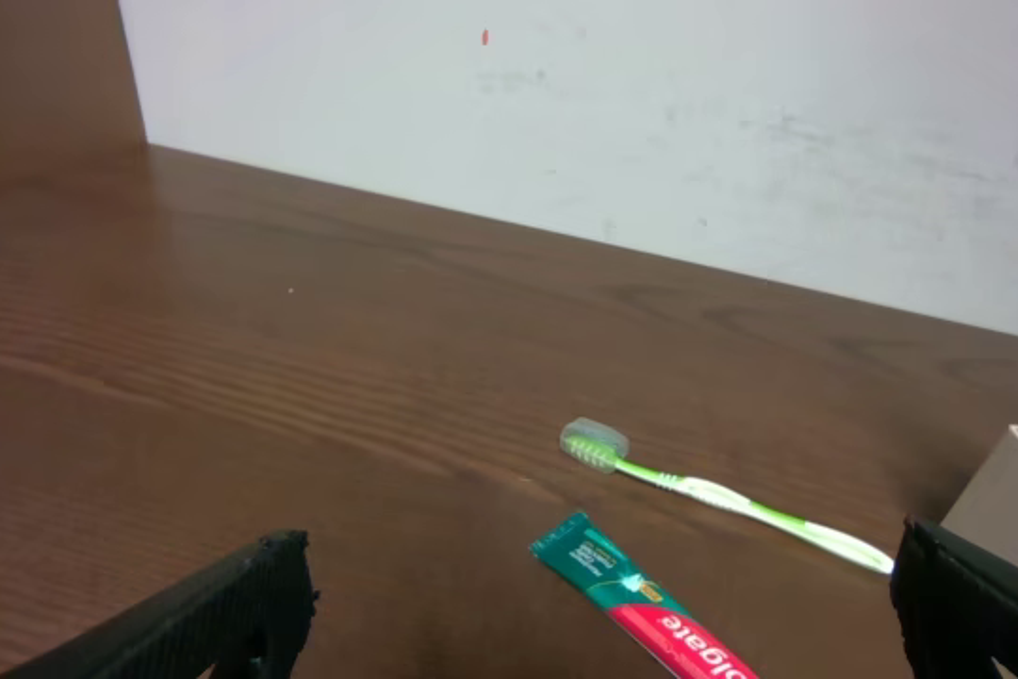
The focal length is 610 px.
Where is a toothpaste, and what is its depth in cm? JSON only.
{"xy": [575, 549], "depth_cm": 29.1}
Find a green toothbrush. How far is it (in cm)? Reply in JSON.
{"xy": [592, 442], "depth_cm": 35.5}
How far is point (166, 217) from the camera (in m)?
0.52
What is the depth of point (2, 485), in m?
0.28
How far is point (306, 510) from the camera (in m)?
0.29
